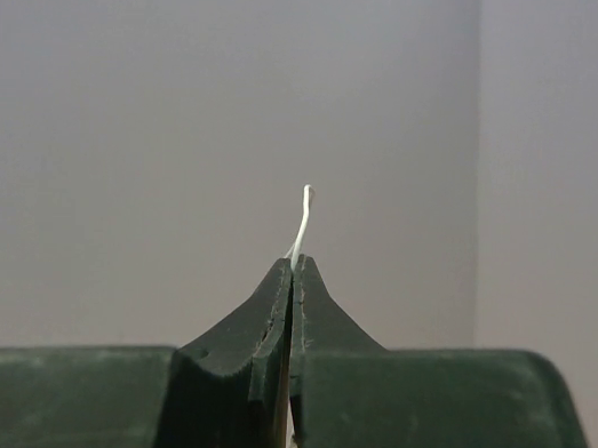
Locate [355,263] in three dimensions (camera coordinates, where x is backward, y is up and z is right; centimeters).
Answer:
(-64.9, -5.6, 8.0)

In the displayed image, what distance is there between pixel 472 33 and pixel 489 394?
653 millimetres

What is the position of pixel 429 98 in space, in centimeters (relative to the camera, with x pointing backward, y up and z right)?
(-60.0, 16.9, 17.6)

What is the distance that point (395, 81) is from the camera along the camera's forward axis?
0.587m

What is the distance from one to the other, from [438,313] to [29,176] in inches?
23.31

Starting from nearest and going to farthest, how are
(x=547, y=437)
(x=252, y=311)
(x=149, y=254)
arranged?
(x=547, y=437) → (x=252, y=311) → (x=149, y=254)

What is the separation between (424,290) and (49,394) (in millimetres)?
691

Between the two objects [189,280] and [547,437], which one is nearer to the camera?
[547,437]

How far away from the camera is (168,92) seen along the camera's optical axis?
20.88 inches

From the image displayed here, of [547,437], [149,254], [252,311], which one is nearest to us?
[547,437]

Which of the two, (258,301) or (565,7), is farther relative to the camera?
(565,7)

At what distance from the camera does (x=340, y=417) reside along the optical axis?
3.1 centimetres

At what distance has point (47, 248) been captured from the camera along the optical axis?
55.4 cm

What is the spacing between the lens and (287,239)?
613 mm

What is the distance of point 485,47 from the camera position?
578 millimetres

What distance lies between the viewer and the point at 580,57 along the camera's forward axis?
0.466 meters

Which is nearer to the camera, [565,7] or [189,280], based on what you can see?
[565,7]

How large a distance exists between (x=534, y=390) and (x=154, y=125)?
0.555 meters

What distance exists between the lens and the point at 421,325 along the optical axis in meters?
0.701

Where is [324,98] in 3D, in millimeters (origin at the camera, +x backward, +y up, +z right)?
(-576, 161, 32)

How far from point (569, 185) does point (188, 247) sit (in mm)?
470

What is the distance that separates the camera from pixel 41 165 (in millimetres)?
526

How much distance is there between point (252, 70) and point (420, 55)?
222 millimetres
